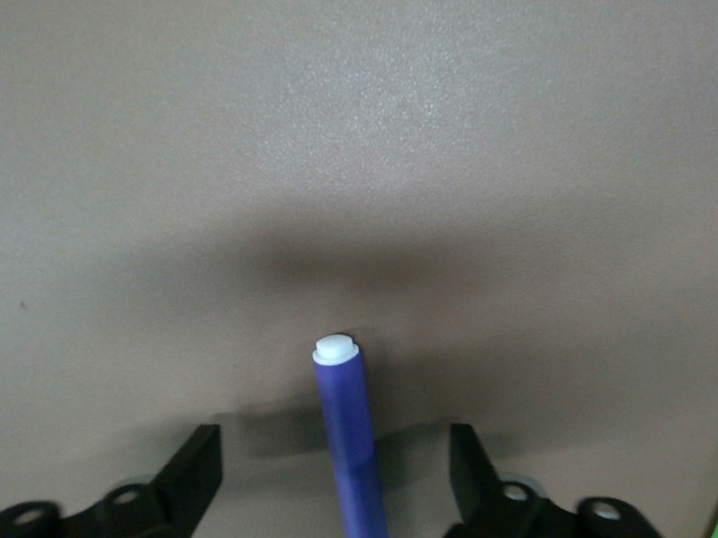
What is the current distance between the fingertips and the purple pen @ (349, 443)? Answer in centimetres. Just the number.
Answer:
2.7
